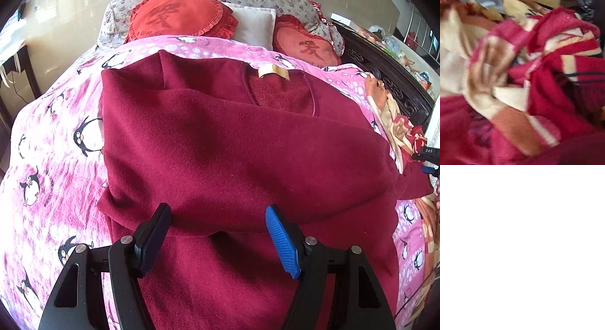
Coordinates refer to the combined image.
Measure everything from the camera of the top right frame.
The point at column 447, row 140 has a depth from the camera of 17cm.
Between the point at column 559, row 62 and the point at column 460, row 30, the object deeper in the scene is the point at column 460, row 30.
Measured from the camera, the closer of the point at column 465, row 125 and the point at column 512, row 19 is the point at column 465, row 125.
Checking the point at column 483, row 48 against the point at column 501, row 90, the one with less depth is the point at column 501, row 90.
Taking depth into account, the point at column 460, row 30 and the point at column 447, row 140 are 14cm apart.
